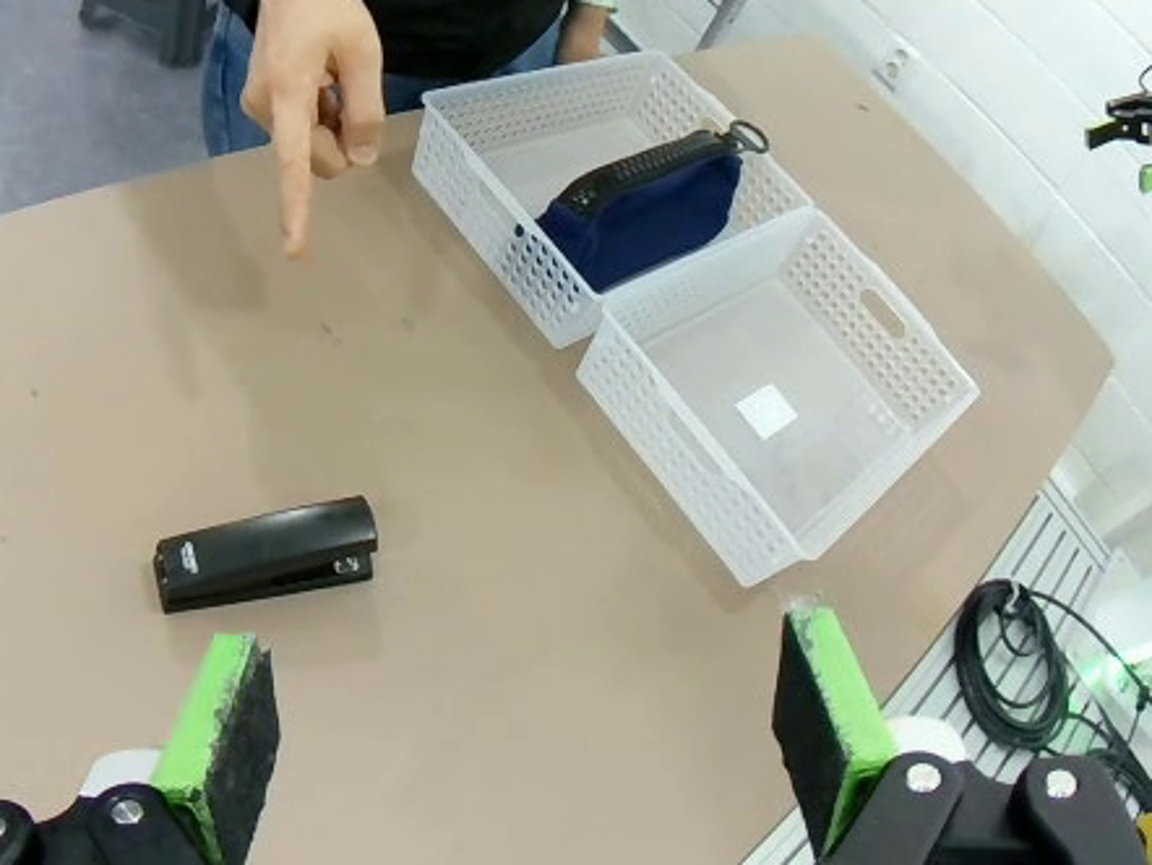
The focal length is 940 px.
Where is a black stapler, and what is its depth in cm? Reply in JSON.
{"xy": [261, 548], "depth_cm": 46.5}
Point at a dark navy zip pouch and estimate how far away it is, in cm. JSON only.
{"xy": [647, 207], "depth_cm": 70.1}
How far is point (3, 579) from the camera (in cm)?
44.5
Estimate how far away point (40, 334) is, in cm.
53.1
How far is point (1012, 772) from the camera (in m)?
0.775
